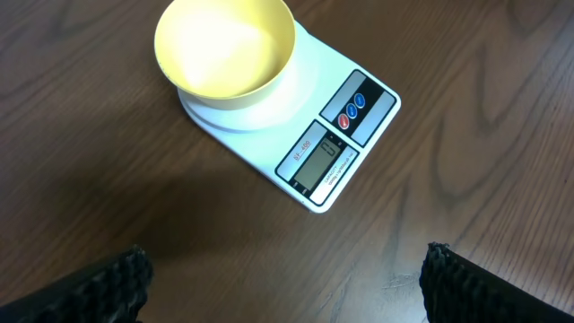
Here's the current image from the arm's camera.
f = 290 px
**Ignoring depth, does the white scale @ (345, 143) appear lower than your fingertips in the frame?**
No.

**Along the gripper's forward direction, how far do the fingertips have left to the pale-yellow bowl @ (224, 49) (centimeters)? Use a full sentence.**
Ignoring sideways offset, the pale-yellow bowl @ (224, 49) is ahead of the fingertips along the tool axis by 23 centimeters.

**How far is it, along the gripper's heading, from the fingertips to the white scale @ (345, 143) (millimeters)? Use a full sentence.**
The approach depth from the fingertips to the white scale @ (345, 143) is about 194 millimeters.

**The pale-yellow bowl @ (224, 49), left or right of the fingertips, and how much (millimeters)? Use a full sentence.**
Measured sideways from the fingers, the position of the pale-yellow bowl @ (224, 49) is 63 millimeters to the left.

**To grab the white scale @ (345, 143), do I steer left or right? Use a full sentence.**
To grasp the white scale @ (345, 143), the jaws have to slide right.

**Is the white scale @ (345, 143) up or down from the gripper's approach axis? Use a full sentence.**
In the gripper's frame, pointing straight at the white scale @ (345, 143) requires the gripper to move down.

